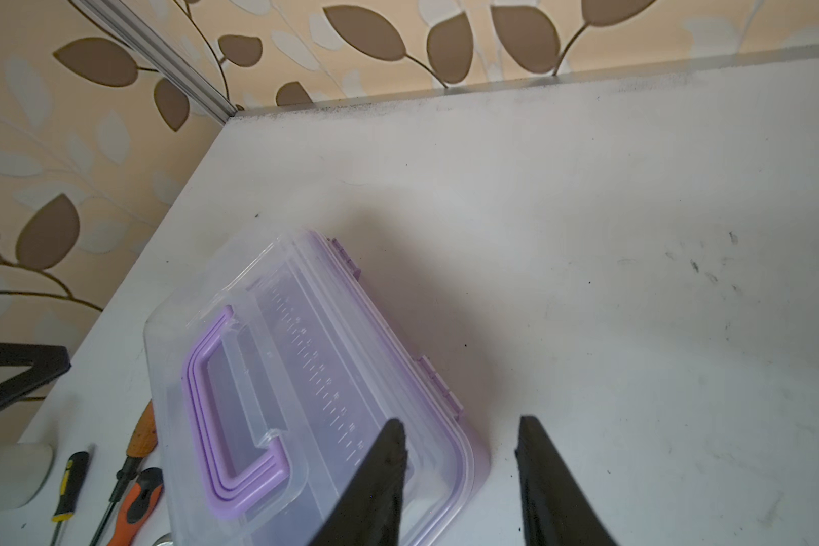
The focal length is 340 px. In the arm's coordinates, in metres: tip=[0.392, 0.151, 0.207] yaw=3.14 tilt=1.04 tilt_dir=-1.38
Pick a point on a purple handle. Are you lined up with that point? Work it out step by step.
Purple handle: pixel (234, 490)
Spot straight below the gripper: (542, 453)
Error right in the image ≈ -0.157 m
Error up in the image ≈ -0.017 m
Image right, in the arm's axes = (cos(yaw), sin(yaw)) = (cos(3.14), sin(3.14)) = (-1.000, 0.002)
Image up, in the arm's axes = (-sin(yaw), cos(yaw)) = (-0.002, -1.000)
Move = error right * image right + error up * image up = -0.157 * (-1.000, 0.002) + (-0.017) * (-0.002, -1.000) = (0.157, 0.017) m
New position = tip + move = (0.392, 0.151) + (0.157, 0.017) = (0.549, 0.168) m
Length of the move = sqrt(0.157^2 + 0.017^2) = 0.158 m
Lined up (within 0.02 m)? 0.158 >= 0.02, so no
